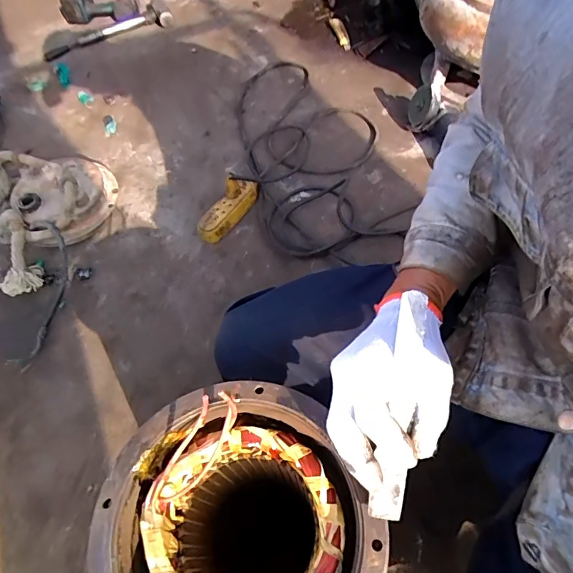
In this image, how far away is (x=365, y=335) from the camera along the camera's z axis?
0.384 m

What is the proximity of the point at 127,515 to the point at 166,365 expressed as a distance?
41.2 centimetres

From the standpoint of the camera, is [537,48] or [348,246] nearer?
[537,48]

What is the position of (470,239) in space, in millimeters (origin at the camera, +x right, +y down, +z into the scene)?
(172, -43, 414)

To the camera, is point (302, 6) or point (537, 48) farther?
point (302, 6)

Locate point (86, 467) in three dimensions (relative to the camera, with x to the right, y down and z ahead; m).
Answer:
(-0.320, 0.290, 0.681)

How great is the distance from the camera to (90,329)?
0.831 metres

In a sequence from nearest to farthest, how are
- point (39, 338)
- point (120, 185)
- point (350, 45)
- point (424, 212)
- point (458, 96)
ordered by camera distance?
point (424, 212)
point (39, 338)
point (120, 185)
point (458, 96)
point (350, 45)

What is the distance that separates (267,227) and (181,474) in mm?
633

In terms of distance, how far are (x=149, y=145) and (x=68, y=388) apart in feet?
2.148

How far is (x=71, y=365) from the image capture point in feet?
2.628

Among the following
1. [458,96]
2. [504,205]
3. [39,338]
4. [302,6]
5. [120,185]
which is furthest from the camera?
[302,6]

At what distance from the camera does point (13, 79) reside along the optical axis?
3.947ft

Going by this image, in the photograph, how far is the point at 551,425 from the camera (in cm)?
35.9

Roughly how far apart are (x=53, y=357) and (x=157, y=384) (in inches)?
8.40

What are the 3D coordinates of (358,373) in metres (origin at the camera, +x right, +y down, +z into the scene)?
(0.057, 0.070, 0.345)

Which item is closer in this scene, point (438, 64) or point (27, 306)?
point (27, 306)

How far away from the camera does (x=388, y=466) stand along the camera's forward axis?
1.139ft

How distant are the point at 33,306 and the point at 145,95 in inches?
28.83

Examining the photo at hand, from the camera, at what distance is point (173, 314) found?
0.839 metres

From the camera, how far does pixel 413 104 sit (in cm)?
107.1

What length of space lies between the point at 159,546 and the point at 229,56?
141.7cm

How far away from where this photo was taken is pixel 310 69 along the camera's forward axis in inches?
51.74
